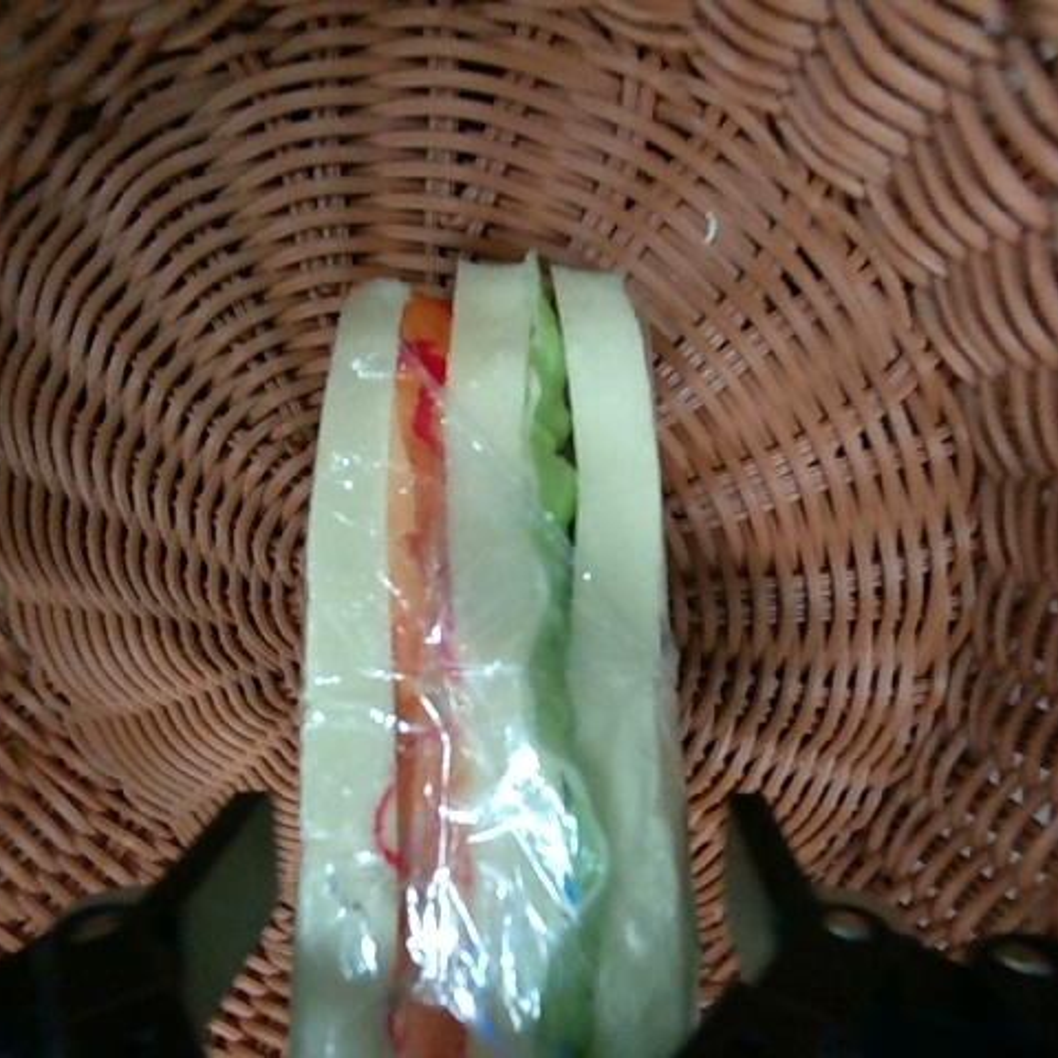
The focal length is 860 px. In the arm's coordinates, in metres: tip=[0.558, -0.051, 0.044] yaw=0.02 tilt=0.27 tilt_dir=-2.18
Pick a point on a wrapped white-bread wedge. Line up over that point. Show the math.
Wrapped white-bread wedge: pixel (497, 726)
Going straight down, the gripper lands at: (535, 728)
Gap right in the picture ≈ 0.010 m (as if seen from straight overhead; perspective puts the point's pixel left of the landing spot)
Gap up in the picture ≈ 0.047 m
Picture right, in the arm's axes = (cos(yaw), sin(yaw)) = (cos(0.02), sin(0.02)) = (1.000, 0.020)
Picture up, in the arm's axes = (-sin(yaw), cos(yaw)) = (-0.020, 1.000)
Move = gap right × picture right + gap up × picture up = 0.010 × (1.000, 0.020) + 0.047 × (-0.020, 1.000) = (0.009, 0.047) m
Goal = tip + move = (0.558, -0.051) + (0.009, 0.047) = (0.567, -0.004) m
Length of the move = √(0.009² + 0.047²) = 0.048 m
Lined up before moving (within 0.02 m)? 0.048 ≥ 0.02, so no
